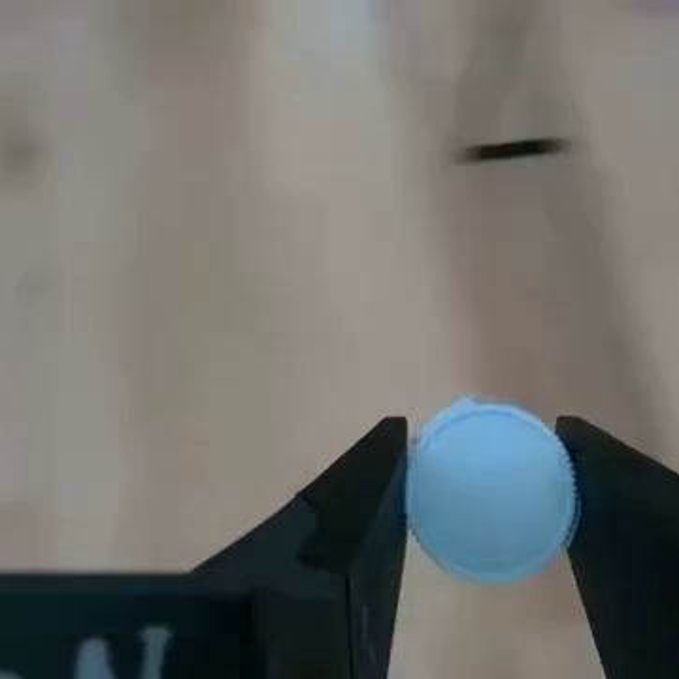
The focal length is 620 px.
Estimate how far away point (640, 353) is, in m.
0.232
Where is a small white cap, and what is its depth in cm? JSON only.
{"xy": [493, 506], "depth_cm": 8.9}
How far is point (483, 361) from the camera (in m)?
0.378
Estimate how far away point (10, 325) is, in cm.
35.3
